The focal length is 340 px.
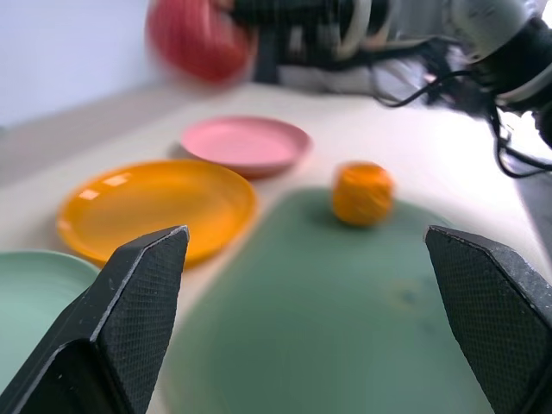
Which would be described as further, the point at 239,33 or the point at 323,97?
the point at 323,97

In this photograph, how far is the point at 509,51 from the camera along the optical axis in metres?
0.273

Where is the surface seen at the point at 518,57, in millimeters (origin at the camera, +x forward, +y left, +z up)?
(273, -198, 123)

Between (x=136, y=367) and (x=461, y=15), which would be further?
(x=461, y=15)

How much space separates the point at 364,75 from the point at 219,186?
1.918ft

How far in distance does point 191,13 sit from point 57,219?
0.829 feet

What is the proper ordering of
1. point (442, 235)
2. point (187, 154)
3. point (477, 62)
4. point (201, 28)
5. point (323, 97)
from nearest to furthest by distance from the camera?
point (442, 235) < point (201, 28) < point (477, 62) < point (187, 154) < point (323, 97)

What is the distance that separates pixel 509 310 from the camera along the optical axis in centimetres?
6.6

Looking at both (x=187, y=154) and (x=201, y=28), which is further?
(x=187, y=154)

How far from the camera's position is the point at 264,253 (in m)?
0.321

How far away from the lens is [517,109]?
0.301m

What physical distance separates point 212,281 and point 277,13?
0.219 meters

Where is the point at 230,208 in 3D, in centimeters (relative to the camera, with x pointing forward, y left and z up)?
(38.2, 5.1, 0.0)

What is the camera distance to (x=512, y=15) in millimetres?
261

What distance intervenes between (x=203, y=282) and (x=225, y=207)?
116 millimetres

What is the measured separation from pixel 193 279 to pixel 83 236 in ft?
0.400

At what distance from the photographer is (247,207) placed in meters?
0.372

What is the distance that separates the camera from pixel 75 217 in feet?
1.121

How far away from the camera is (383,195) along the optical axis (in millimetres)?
343

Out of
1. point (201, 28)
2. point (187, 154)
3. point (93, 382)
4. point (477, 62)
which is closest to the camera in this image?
point (93, 382)

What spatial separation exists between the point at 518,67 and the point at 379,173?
14.4cm

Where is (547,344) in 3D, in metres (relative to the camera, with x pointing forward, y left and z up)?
(0.057, -0.046, -0.023)

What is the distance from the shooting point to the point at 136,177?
420mm
